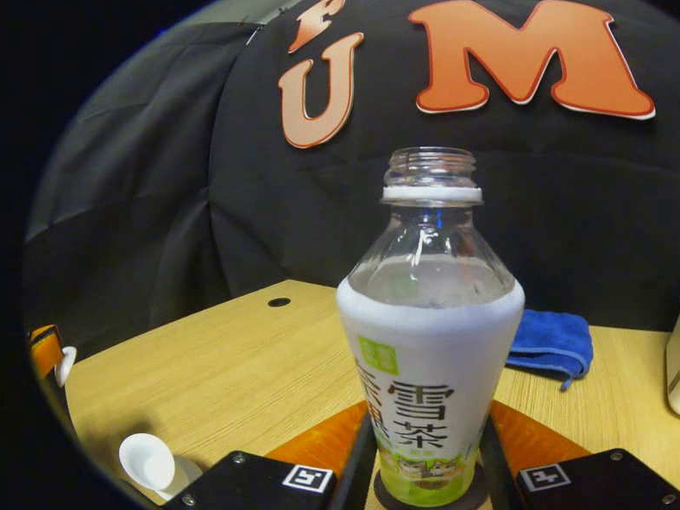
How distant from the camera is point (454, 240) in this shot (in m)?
0.07

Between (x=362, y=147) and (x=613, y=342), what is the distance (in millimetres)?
527

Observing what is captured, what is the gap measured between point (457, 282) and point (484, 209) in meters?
0.33

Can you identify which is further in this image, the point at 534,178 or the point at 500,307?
the point at 534,178

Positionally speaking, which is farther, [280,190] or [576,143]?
[280,190]

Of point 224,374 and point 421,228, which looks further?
point 224,374

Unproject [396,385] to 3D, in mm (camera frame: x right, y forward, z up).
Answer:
(12, 61, -37)

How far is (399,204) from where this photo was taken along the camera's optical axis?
7.3cm

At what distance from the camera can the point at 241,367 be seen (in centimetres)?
34.2

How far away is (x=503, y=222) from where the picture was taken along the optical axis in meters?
0.32

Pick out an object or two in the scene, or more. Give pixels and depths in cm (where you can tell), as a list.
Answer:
- uncapped water bottle [430, 344]
- dark round coaster [397, 509]
- wooden counter [233, 370]: 33.5 cm
- blue cloth [552, 340]: 22.2 cm

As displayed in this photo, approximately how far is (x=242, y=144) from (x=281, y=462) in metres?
0.82

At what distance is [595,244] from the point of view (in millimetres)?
232

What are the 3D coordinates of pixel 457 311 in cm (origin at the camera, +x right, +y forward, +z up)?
(2.5, 5.4, -1.4)

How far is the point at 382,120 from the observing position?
0.40 m

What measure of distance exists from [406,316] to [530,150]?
1.112 ft

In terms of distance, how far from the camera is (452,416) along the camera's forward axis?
2.34 inches

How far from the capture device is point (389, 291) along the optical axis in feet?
0.21
